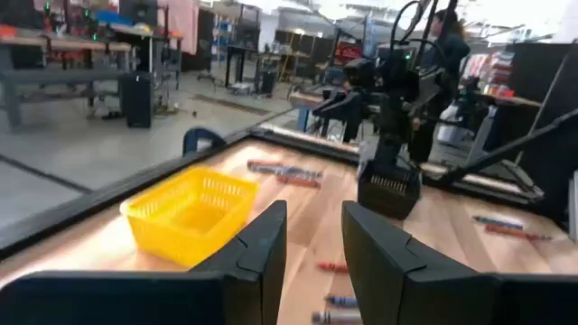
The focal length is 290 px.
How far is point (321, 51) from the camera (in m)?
4.865
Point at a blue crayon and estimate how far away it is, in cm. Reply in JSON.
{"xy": [341, 301], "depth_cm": 32.1}
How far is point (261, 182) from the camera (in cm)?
57.6
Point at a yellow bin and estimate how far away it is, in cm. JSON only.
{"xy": [187, 215], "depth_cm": 42.2}
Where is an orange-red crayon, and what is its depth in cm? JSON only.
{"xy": [328, 266], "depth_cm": 37.2}
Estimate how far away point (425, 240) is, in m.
0.470
